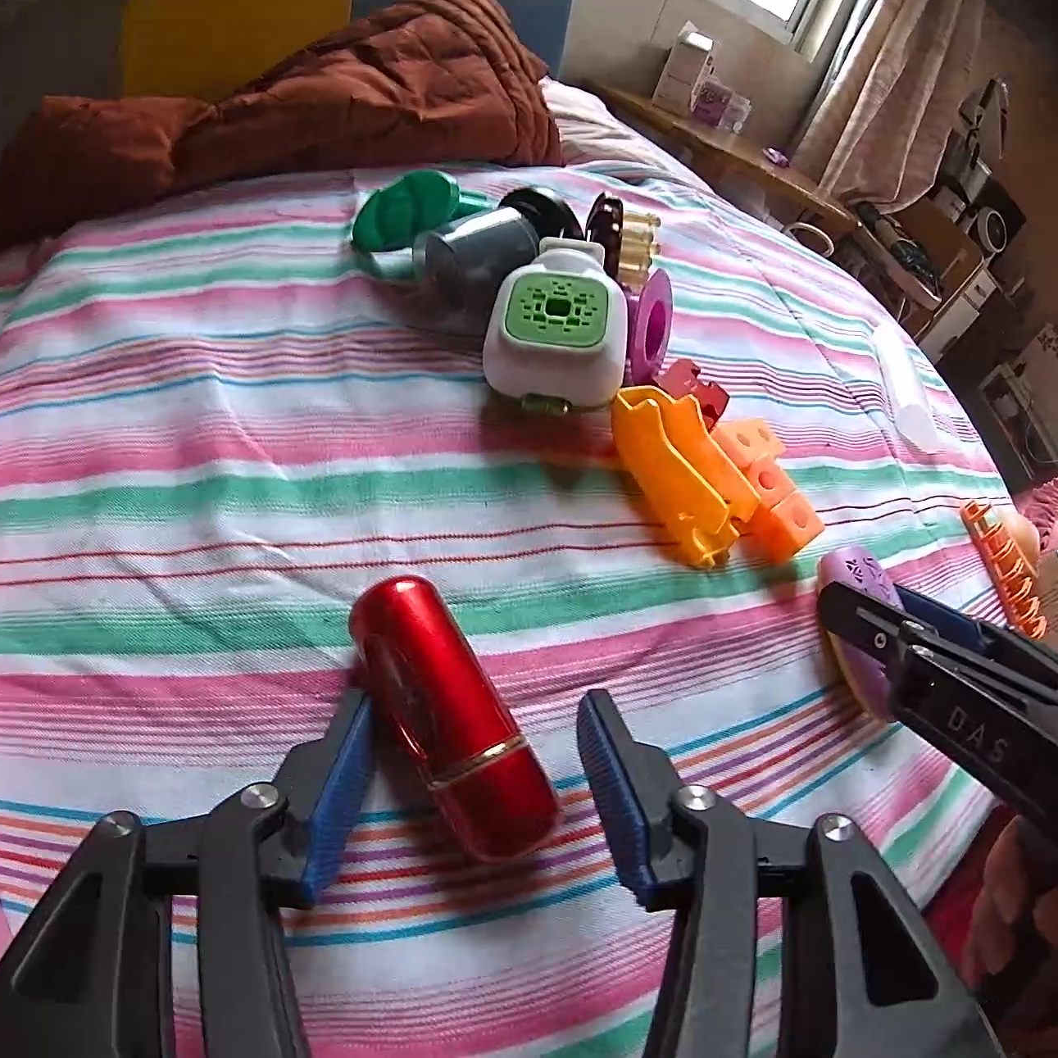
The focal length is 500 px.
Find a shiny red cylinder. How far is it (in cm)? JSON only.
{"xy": [480, 771], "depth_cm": 10.0}
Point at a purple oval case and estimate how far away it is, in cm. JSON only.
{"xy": [849, 564], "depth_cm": 15.8}
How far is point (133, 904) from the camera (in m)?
0.048
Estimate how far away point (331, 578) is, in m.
0.138
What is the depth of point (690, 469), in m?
0.156
